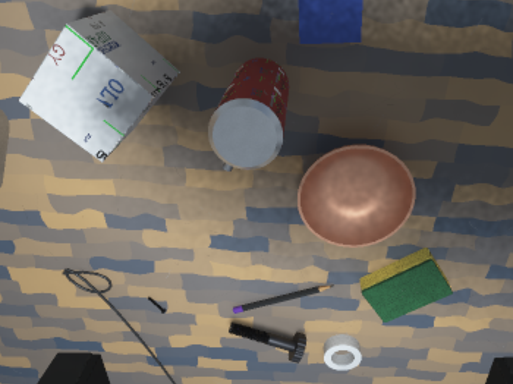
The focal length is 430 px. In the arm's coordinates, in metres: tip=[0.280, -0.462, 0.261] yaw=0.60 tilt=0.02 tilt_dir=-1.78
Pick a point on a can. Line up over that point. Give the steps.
Can: at (251, 116)
Going straight down, the gripper lands at: (303, 73)
Gap right in the picture: about -0.035 m
Gap up in the picture: about 0.004 m
Picture right, in the arm's axes = (cos(yaw), sin(yaw)) = (cos(0.60), sin(0.60)) = (0.825, 0.565)
Picture up, in the arm's axes = (-sin(yaw), cos(yaw)) = (-0.565, 0.825)
Move = gap right * picture right + gap up * picture up = -0.035 * (0.825, 0.565) + 0.004 * (-0.565, 0.825) = (-0.031, -0.016) m
Goal = tip + move = (0.280, -0.462) + (-0.031, -0.016) = (0.249, -0.478) m
Length of the move = sqrt((-0.031)^2 + (-0.016)^2) = 0.035 m
Lined up before the move (within 0.02 m)? 0.035 >= 0.02, so no
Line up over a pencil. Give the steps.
Pencil: at (280, 298)
Going straight down, the gripper lands at: (303, 73)
Gap right in the picture: about -0.025 m
Gap up in the picture: about -0.280 m
Picture right, in the arm's axes = (cos(yaw), sin(yaw)) = (cos(0.60), sin(0.60)) = (0.825, 0.565)
Picture up, in the arm's axes = (-sin(yaw), cos(yaw)) = (-0.565, 0.825)
Move = gap right * picture right + gap up * picture up = -0.025 * (0.825, 0.565) + (-0.280) * (-0.565, 0.825) = (0.138, -0.245) m
Goal = tip + move = (0.280, -0.462) + (0.138, -0.245) = (0.418, -0.707) m
Length of the move = sqrt(0.138^2 + (-0.245)^2) = 0.281 m
Lined up before the move (within 0.02 m)? 0.281 >= 0.02, so no
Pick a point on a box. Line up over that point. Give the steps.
Box: at (98, 82)
Going straight down, the gripper lands at: (303, 73)
Gap right in the picture: about -0.158 m
Gap up in the picture: about 0.011 m, after correcting for the viewing angle (in raw pixels, the point is below the landing spot)
Picture right, in the arm's axes = (cos(yaw), sin(yaw)) = (cos(0.60), sin(0.60)) = (0.825, 0.565)
Picture up, in the arm's axes = (-sin(yaw), cos(yaw)) = (-0.565, 0.825)
Move = gap right * picture right + gap up * picture up = -0.158 * (0.825, 0.565) + 0.011 * (-0.565, 0.825) = (-0.137, -0.080) m
Goal = tip + move = (0.280, -0.462) + (-0.137, -0.080) = (0.143, -0.542) m
Length of the move = sqrt((-0.137)^2 + (-0.080)^2) = 0.159 m
Lined up before the move (within 0.02 m)? 0.159 >= 0.02, so no
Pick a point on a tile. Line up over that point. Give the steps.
Tile: at (330, 8)
Going straight down, the gripper lands at: (303, 73)
Gap right in the picture: about 0.022 m
Gap up in the picture: about 0.057 m
Picture right, in the arm's axes = (cos(yaw), sin(yaw)) = (cos(0.60), sin(0.60)) = (0.825, 0.565)
Picture up, in the arm's axes = (-sin(yaw), cos(yaw)) = (-0.565, 0.825)
Move = gap right * picture right + gap up * picture up = 0.022 * (0.825, 0.565) + 0.057 * (-0.565, 0.825) = (-0.014, 0.059) m
Goal = tip + move = (0.280, -0.462) + (-0.014, 0.059) = (0.266, -0.403) m
Length of the move = sqrt((-0.014)^2 + 0.059^2) = 0.061 m
Lined up before the move (within 0.02 m)? 0.061 >= 0.02, so no
